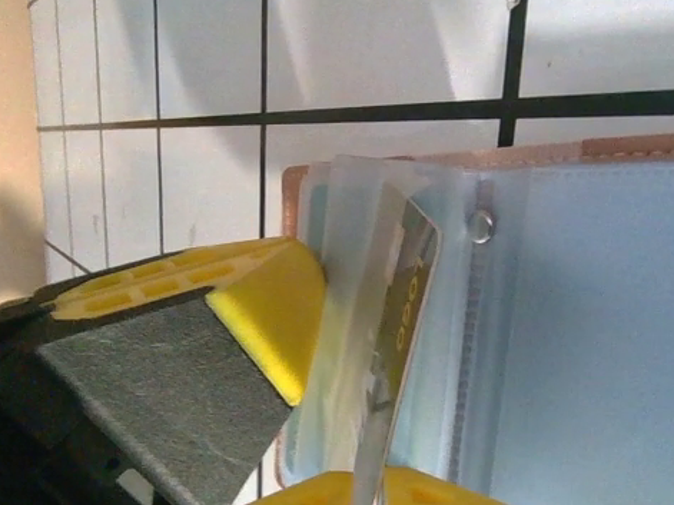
Tool tip moves 9.5 cm along its heading. Still short of the dark credit card seen at (404, 319) afterwards?
No

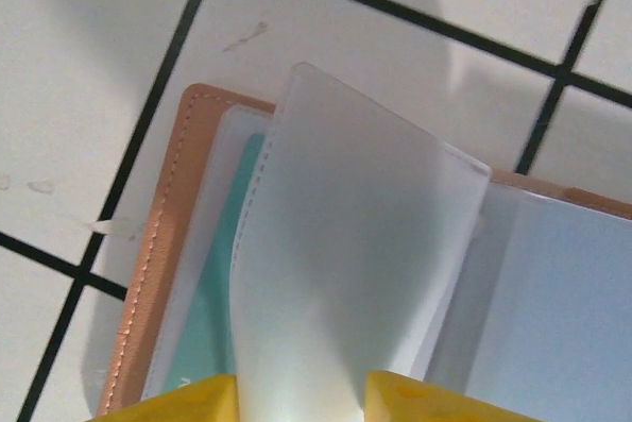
Tool tip moves 6 cm along its heading. Still short of the card holder seen at (156, 270) afterwards?
No

